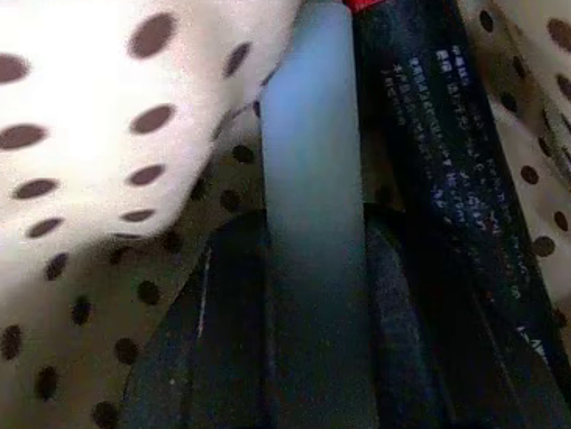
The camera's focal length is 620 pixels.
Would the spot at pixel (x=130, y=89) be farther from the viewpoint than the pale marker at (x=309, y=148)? Nope.
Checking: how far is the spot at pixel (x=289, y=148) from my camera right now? ~8.6 cm.
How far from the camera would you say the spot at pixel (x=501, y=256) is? ~8.8 cm.
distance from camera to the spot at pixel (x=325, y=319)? ~8.7 cm.
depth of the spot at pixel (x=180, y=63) ~6.3 cm.
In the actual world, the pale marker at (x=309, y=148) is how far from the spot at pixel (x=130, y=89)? ~3.1 cm.
